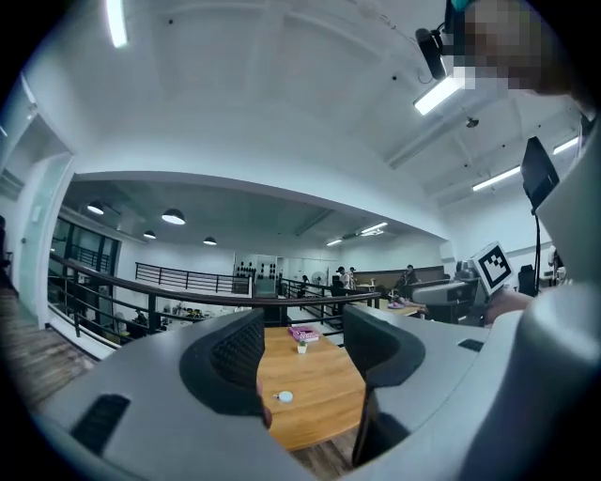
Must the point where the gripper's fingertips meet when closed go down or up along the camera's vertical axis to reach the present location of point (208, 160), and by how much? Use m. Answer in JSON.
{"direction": "up", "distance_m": 0.905}

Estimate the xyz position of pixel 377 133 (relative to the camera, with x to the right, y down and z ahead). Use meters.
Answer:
(1.370, -1.927, 2.065)

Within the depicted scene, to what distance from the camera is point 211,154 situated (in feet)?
4.194

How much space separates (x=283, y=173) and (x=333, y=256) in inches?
215.77

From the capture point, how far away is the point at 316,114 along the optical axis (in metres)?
1.886

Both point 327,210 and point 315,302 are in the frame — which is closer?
point 315,302

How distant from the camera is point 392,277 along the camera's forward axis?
4966 millimetres

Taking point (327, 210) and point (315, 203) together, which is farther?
point (327, 210)

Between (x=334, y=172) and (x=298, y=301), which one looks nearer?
(x=298, y=301)

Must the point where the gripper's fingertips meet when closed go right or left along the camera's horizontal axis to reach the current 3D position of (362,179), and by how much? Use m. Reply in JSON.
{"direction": "right", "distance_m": 0.954}

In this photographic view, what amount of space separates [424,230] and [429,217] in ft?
2.128

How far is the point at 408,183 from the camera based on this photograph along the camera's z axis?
8.794ft

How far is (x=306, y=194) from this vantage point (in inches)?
62.65

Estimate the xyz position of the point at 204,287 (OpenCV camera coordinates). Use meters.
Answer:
(-4.451, 2.228, 5.553)

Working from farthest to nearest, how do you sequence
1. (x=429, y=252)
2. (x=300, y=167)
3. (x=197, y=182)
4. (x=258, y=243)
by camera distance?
(x=258, y=243) → (x=429, y=252) → (x=300, y=167) → (x=197, y=182)

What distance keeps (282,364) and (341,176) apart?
83.37 inches

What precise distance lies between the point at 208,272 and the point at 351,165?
21.987 ft

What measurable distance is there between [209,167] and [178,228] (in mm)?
6207

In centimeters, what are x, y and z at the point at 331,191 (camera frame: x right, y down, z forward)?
(38.2, -61.2, 173.4)

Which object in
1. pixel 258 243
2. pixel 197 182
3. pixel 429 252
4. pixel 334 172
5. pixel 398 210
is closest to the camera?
pixel 197 182

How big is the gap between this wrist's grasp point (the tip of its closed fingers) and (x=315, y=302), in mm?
1422

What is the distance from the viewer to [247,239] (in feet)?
20.207

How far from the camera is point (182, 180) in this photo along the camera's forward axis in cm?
122.4

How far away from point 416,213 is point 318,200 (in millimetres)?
2360

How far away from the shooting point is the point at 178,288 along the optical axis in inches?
196.96

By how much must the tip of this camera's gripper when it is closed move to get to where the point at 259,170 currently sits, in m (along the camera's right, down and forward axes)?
(-0.472, -0.809, 1.329)

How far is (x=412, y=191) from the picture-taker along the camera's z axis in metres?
2.699
